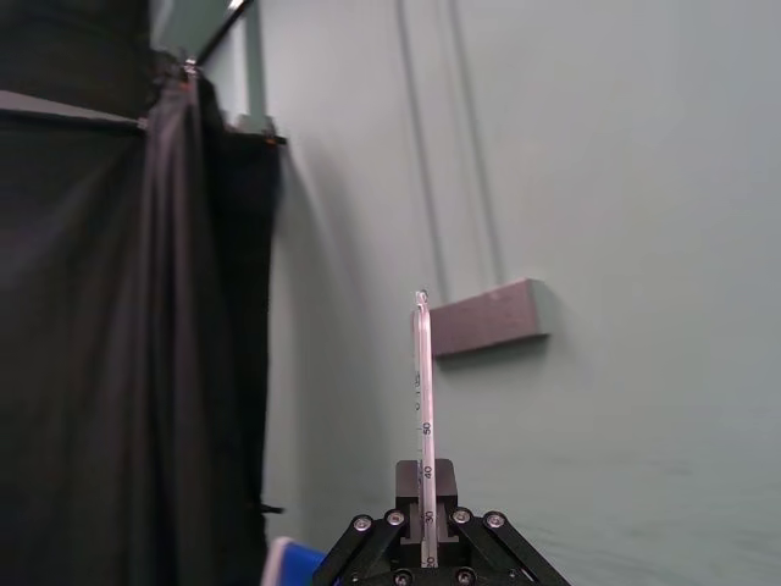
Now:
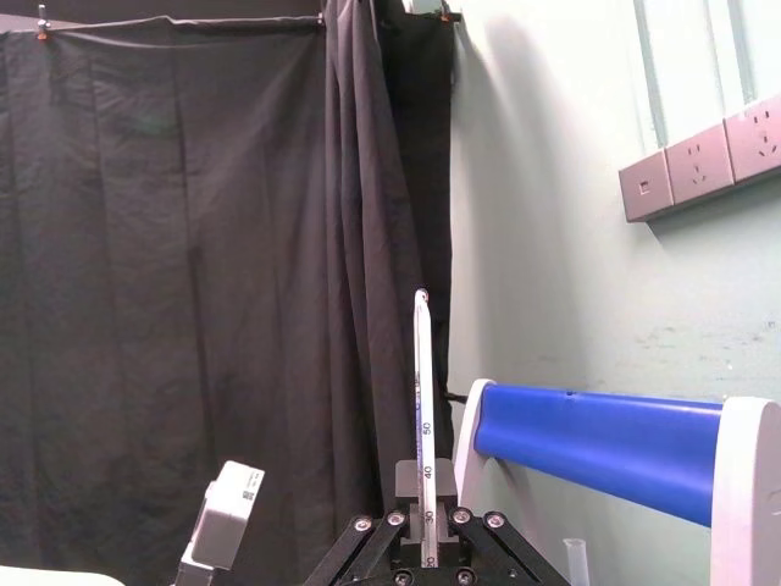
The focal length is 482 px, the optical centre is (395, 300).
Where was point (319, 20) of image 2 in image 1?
[139, 125]
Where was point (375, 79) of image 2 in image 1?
[196, 204]
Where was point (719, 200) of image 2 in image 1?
[483, 353]
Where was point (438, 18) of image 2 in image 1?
[264, 140]
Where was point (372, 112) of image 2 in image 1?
[191, 237]
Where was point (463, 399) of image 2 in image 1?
[277, 511]
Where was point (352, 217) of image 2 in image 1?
[164, 338]
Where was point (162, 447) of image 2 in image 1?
out of view
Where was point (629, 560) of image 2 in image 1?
out of view
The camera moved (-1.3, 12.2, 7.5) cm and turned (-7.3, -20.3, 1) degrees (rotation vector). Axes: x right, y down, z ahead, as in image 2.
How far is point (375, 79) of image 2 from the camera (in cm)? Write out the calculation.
In image 1: (196, 204)
Lens distortion: small
Corrected for the turn = (196, 204) rotated by (7.3, 20.3, -1) degrees = (372, 150)
Parallax in y = 150 - 79 = 71 px
Pixels from centre = 150 - 300 = -150 px
Depth = (focal length × move down - pixels from centre × move ahead) / parallax = (482 × 12.2 - (-150) × 7.5) / 71 = (5880.4 - (-1125)) / 71 = 7005.4 / 71 = 98.7 cm
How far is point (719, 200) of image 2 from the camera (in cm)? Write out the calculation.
In image 1: (483, 353)
Lens distortion: small
Corrected for the turn = (483, 353) rotated by (7.3, 20.3, -1) degrees = (680, 290)
Parallax in y = 290 - 200 = 90 px
Pixels from centre = 290 - 300 = -10 px
Depth = (focal length × move down - pixels from centre × move ahead) / parallax = (482 × 12.2 - (-10) × 7.5) / 90 = (5880.4 - (-75)) / 90 = 5955.4 / 90 = 66.2 cm
